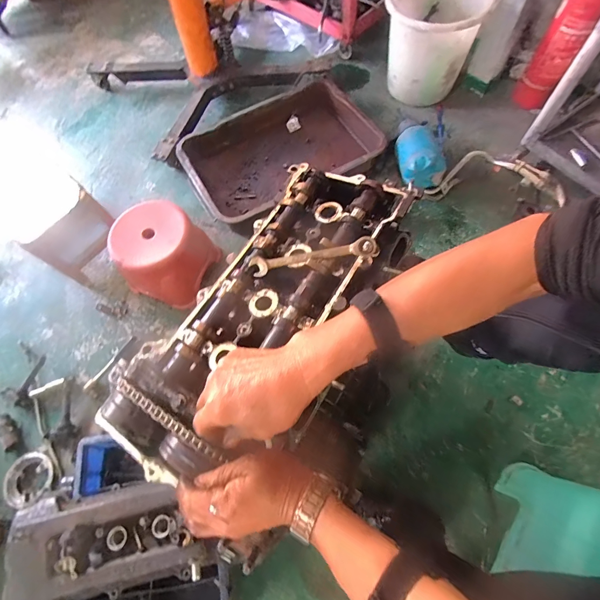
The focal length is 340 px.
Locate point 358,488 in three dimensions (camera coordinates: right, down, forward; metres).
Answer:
(0.136, 0.439, 0.787)

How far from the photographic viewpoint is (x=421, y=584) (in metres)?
0.243

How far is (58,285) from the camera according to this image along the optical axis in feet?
3.497

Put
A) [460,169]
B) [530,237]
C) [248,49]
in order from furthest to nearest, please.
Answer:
[248,49]
[460,169]
[530,237]

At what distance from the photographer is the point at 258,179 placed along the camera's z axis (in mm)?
1341

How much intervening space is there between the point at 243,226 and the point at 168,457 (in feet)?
2.793

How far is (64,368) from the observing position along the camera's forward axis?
37.78 inches

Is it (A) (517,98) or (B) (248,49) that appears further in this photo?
(B) (248,49)

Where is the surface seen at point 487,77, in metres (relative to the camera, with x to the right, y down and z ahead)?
(0.795, -0.944, 1.434)

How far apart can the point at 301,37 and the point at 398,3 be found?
429 millimetres

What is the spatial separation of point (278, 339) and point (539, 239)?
0.276 m

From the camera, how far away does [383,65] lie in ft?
4.314

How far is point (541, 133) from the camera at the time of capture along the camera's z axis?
1.039 metres

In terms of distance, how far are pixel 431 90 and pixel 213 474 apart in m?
1.420

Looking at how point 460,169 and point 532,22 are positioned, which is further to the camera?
point 532,22

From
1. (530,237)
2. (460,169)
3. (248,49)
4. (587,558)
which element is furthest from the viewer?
(248,49)

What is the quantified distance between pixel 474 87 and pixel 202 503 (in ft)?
5.079

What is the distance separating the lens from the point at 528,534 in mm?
630

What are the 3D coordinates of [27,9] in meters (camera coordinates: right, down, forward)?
(-1.220, -1.303, 1.517)

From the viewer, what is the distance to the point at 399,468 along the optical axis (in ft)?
2.725

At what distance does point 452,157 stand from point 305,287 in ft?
3.380

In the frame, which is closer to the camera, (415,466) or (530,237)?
(530,237)

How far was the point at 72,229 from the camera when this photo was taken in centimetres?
118.4
